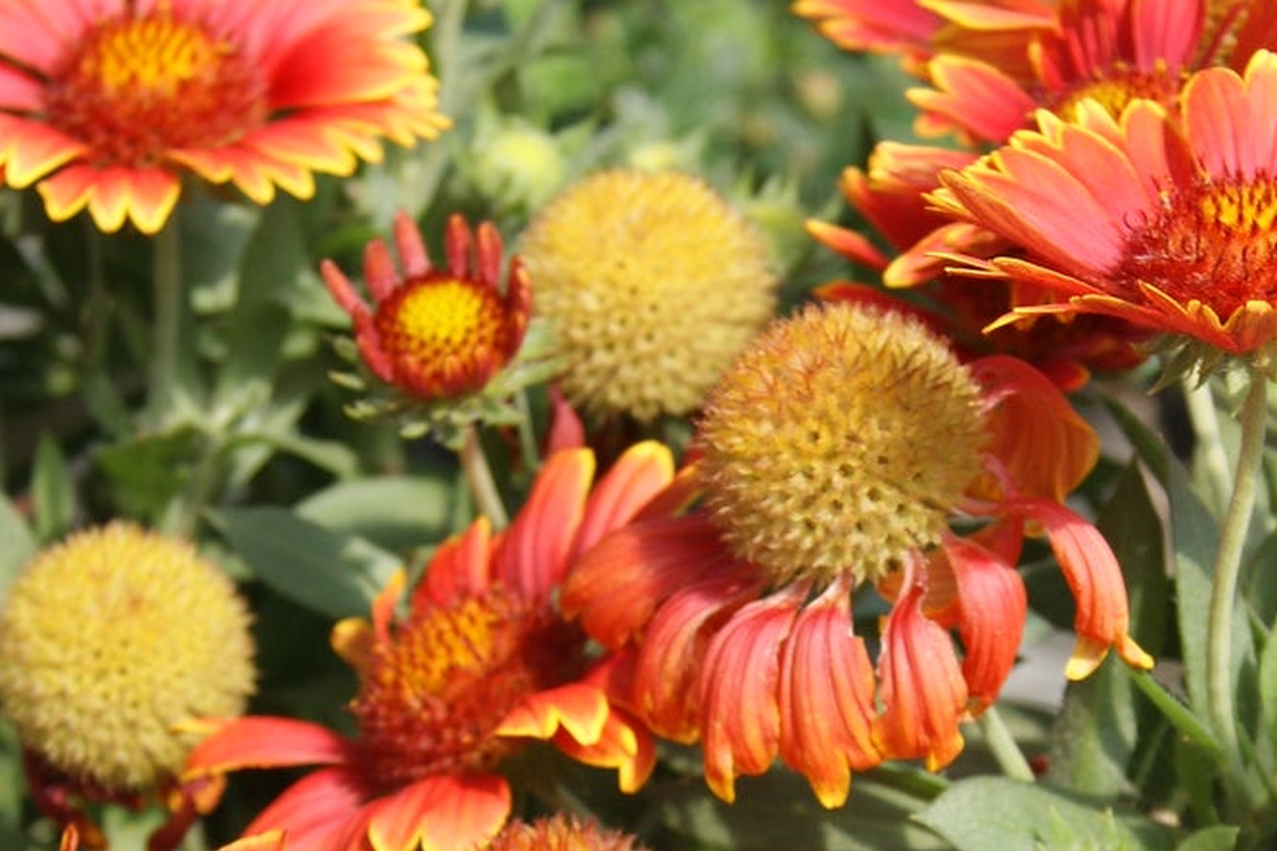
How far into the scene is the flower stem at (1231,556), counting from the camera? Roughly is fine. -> Estimated at 44 cm.
